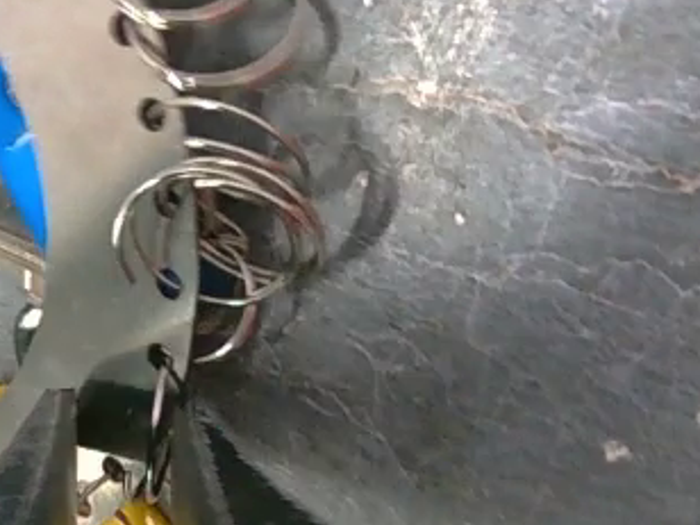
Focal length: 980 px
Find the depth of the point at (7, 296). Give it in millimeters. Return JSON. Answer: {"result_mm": 160}
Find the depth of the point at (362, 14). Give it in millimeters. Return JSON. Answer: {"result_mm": 126}
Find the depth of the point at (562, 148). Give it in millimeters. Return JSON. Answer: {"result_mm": 121}
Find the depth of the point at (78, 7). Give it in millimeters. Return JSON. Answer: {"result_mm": 133}
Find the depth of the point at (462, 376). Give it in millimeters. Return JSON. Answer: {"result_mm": 132}
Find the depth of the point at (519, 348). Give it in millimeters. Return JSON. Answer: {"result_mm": 129}
